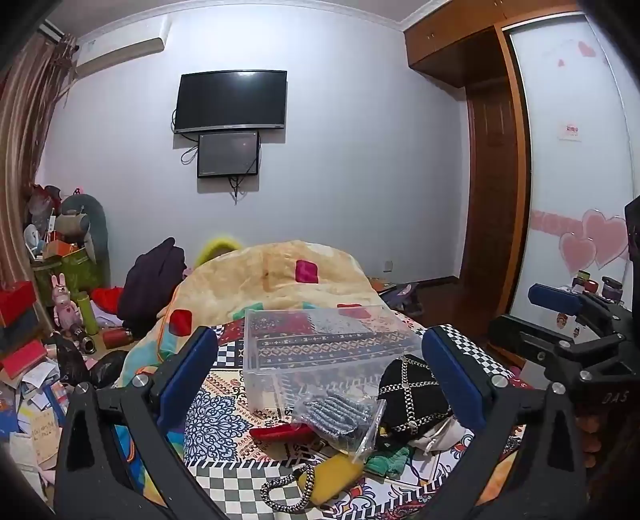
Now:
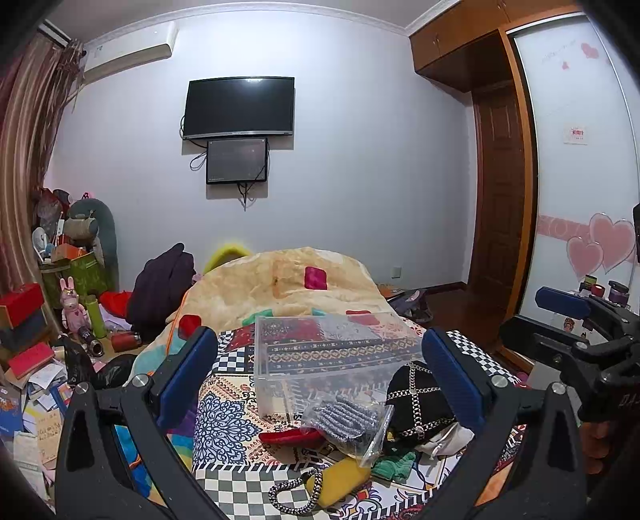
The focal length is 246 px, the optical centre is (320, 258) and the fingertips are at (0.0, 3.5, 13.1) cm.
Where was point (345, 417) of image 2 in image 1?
[336, 412]
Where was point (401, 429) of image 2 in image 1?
[394, 423]
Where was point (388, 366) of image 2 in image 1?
[380, 360]
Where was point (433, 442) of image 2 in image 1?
[427, 437]
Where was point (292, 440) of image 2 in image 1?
[283, 435]
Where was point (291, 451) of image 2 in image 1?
[282, 446]
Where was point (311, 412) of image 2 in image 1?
[301, 407]
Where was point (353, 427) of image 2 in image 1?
[344, 422]
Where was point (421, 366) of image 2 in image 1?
[413, 360]
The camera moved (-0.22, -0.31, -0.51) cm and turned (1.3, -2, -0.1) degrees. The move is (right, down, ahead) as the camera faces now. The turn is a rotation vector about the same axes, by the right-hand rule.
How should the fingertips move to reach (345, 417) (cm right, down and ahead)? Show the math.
In image 1: (336, 412)
Lens distortion: too large to triangulate
Depth ≈ 21.6 cm
Right of the camera ≈ 2.6 cm
Down from the camera ≈ 16.6 cm
Offset = (right, down, depth) - fingertips = (2.6, 16.6, 21.6) - (0.0, 3.5, 13.1) = (2.6, 13.1, 8.5) cm
If I closed now, would that point be between the fingertips? no
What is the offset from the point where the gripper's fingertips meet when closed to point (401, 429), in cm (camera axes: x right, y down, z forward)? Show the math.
In image 1: (394, 423)
Lens distortion: too large to triangulate
Depth ≈ 19.9 cm
Right of the camera ≈ 8.4 cm
Down from the camera ≈ 17.6 cm
Offset = (right, down, depth) - fingertips = (8.4, 17.6, 19.9) - (0.0, 3.5, 13.1) = (8.4, 14.1, 6.8) cm
If I closed now, would that point be between the fingertips? no
